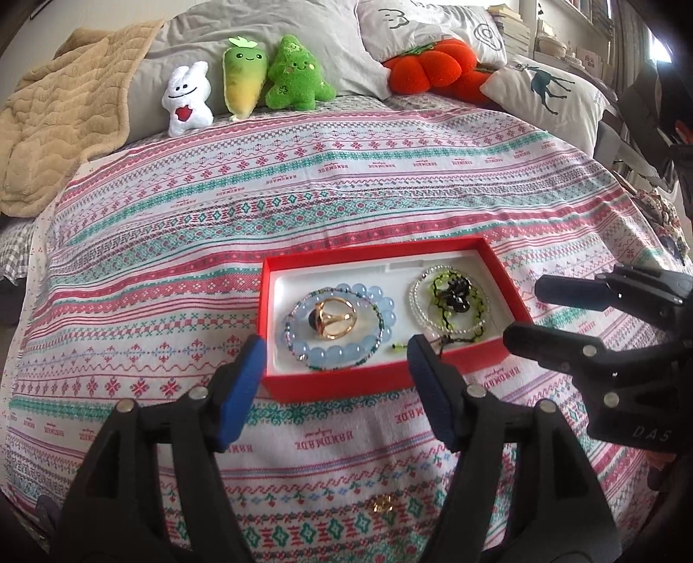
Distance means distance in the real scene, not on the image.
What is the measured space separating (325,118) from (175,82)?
0.39 m

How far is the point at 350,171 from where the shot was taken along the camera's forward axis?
34.1 centimetres

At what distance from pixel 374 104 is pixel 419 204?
1.530ft

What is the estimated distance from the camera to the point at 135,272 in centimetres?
23.5

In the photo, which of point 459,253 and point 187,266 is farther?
point 187,266

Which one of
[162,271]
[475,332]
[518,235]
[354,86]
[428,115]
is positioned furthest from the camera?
[354,86]

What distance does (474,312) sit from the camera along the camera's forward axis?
17.5 centimetres

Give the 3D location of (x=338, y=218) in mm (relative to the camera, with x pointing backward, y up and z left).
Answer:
(-274, 57, -3)

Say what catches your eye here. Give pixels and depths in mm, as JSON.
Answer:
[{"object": "red jewelry box", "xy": [381, 381], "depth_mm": 152}, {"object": "bed", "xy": [390, 190], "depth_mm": 322}, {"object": "bedspread", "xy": [302, 182], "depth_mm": 329}]

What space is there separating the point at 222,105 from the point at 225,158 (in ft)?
0.91

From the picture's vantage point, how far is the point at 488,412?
0.06m

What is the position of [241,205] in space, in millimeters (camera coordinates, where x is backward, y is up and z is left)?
(-284, 77, 106)

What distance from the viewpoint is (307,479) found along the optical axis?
13.2cm

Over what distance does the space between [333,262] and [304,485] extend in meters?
0.16

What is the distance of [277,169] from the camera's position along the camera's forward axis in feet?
1.15

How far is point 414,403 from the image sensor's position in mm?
165

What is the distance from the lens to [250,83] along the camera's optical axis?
461mm

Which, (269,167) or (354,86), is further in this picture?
(354,86)
